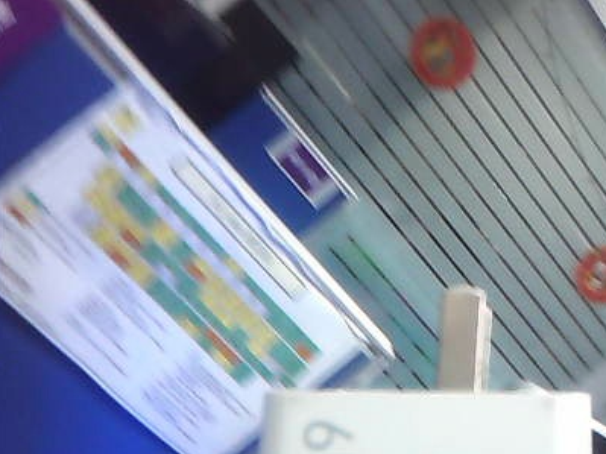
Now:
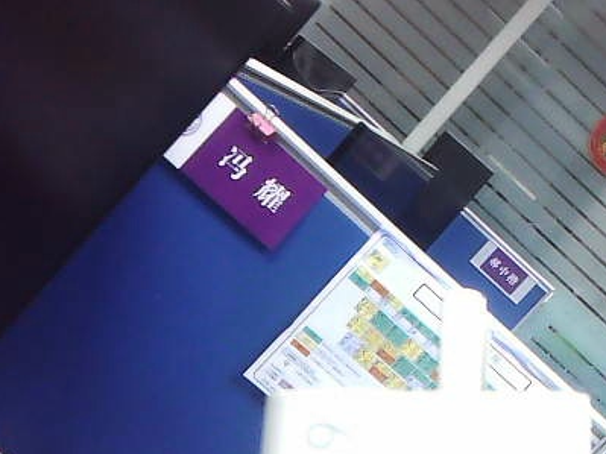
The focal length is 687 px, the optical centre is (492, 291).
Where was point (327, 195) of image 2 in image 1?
[65, 25]
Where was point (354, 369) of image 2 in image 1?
[89, 251]
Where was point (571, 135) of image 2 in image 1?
[394, 34]
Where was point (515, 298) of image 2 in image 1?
[313, 199]
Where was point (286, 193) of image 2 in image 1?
[8, 15]
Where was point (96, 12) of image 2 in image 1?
out of view
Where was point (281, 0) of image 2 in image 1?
out of view
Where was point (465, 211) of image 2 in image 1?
[268, 97]
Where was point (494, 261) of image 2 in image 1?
[294, 157]
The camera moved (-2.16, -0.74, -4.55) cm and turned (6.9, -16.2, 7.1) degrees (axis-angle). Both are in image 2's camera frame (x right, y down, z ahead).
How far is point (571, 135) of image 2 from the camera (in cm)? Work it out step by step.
Match in image 1: (394, 34)
Lens distortion: small
With the camera's turn undone = (394, 34) rotated by (-6.9, 16.2, -7.1) degrees = (564, 128)
Disparity in x = 564 - 571 = -7 px, too small to triangulate
Estimated depth: about 186.4 cm
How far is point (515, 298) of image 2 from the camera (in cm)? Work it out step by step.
Match in image 1: (313, 199)
Lens distortion: small
With the camera's turn undone = (313, 199) rotated by (-6.9, 16.2, -7.1) degrees = (507, 294)
Disparity in x = 507 - 515 = -8 px, too small to triangulate
Estimated depth: about 183.5 cm
